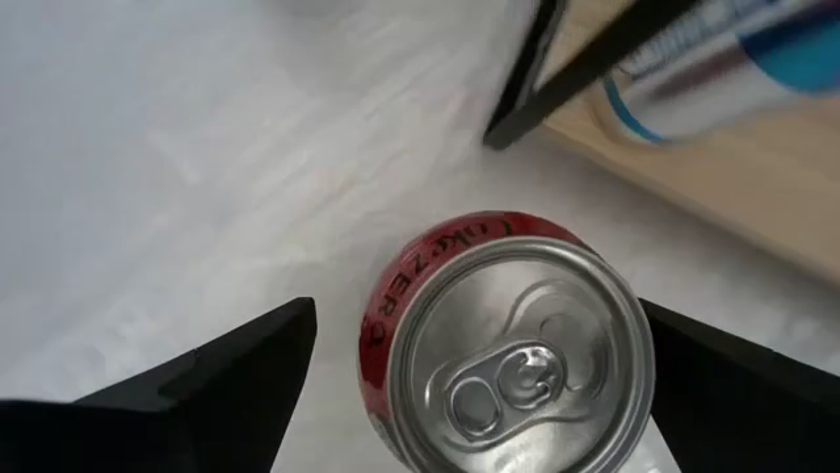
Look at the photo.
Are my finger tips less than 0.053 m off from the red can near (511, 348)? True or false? True.
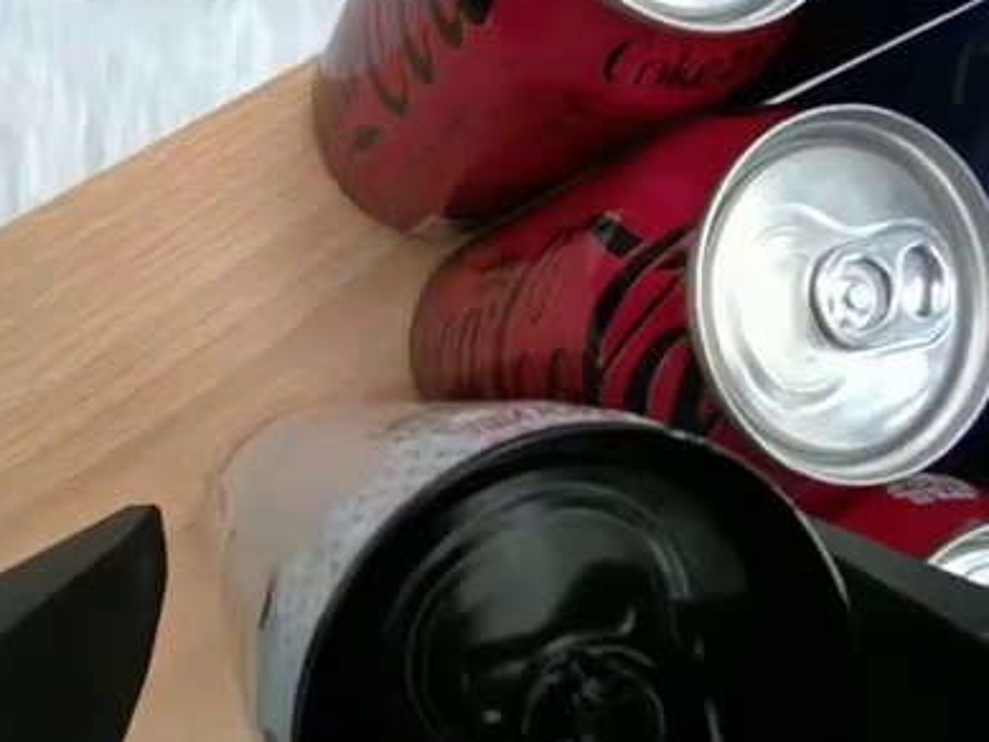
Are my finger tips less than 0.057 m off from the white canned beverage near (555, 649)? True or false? True.
